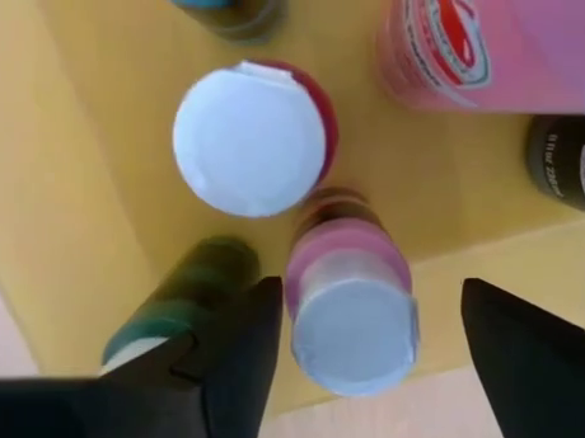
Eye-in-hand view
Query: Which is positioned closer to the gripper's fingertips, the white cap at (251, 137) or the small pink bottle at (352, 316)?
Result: The small pink bottle
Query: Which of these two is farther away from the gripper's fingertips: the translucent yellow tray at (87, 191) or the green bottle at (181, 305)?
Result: The translucent yellow tray
